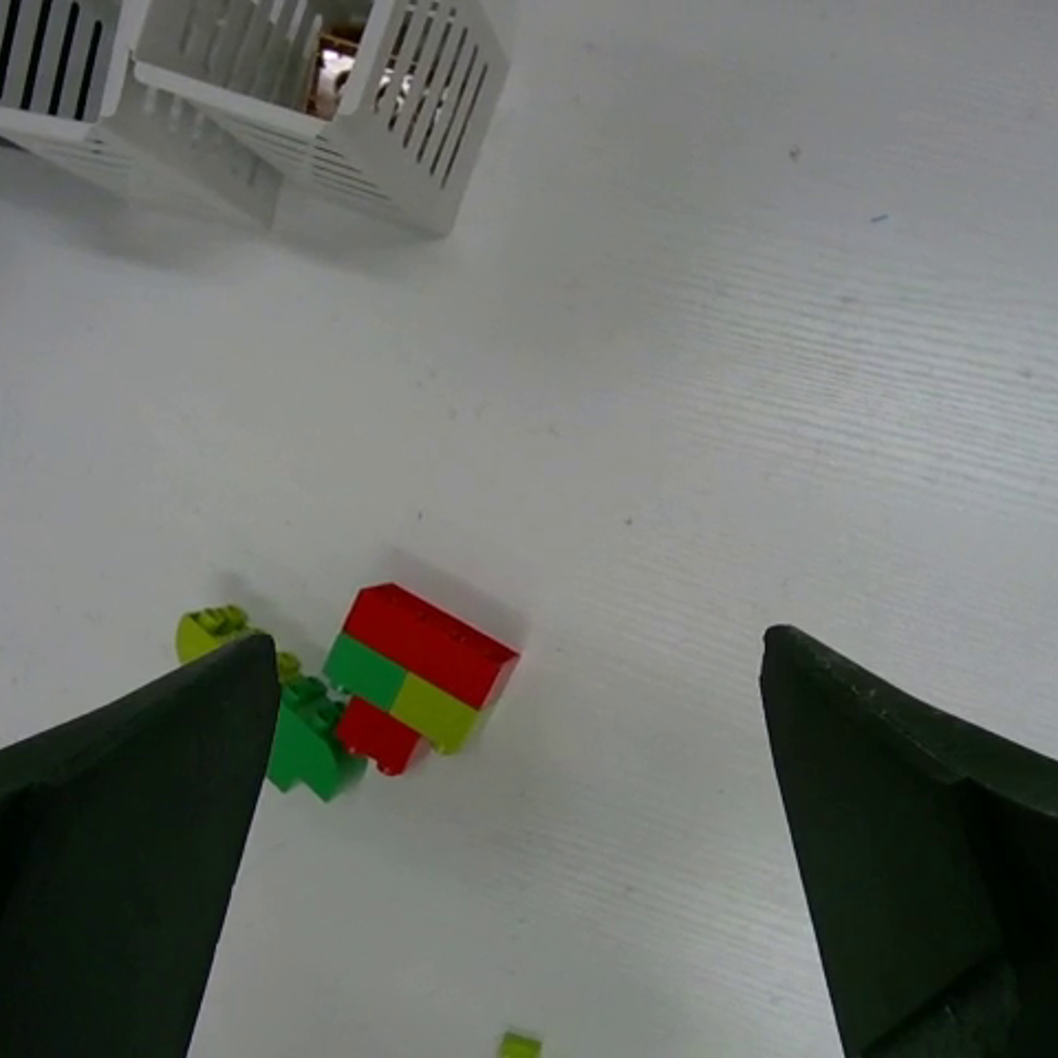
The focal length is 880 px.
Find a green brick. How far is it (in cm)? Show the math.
Pixel: (360, 671)
Endpoints: (329, 654), (400, 689)
Apparent span = sqrt((400 - 329)**2 + (689 - 654)**2) = 79 px
Real span ~ 3.2 cm
Distance from the camera = focal length * real span / apparent span = 880 * 3.2 / 79 = 35.6 cm
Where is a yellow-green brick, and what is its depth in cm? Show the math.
Pixel: (428, 710)
Endpoints: (397, 696), (468, 736)
Apparent span = sqrt((468 - 397)**2 + (736 - 696)**2) = 81 px
Real span ~ 3.2 cm
Distance from the camera = focal length * real span / apparent span = 880 * 3.2 / 81 = 34.8 cm
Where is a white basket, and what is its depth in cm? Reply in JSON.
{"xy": [395, 153], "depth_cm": 29.5}
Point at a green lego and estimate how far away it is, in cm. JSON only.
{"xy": [307, 754], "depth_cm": 34.5}
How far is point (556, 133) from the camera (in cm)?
35.0
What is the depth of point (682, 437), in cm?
34.2
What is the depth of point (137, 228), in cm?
39.1
